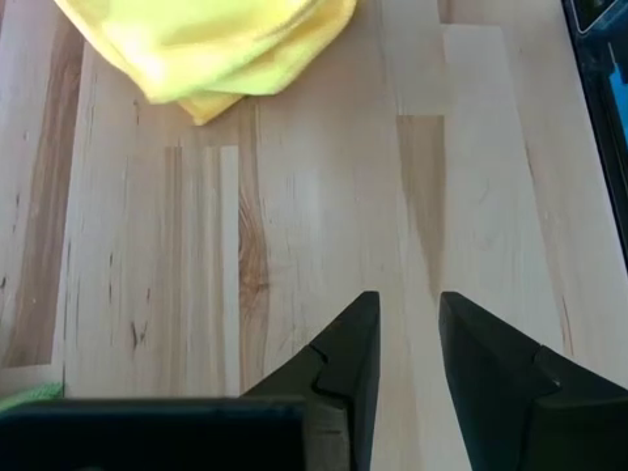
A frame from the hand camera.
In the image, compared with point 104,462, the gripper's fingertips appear higher.
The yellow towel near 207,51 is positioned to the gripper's left.
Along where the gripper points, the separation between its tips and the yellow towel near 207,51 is 15 cm.
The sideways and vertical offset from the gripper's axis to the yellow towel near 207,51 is 10 cm left and 7 cm up.
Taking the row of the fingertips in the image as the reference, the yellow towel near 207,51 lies above it.
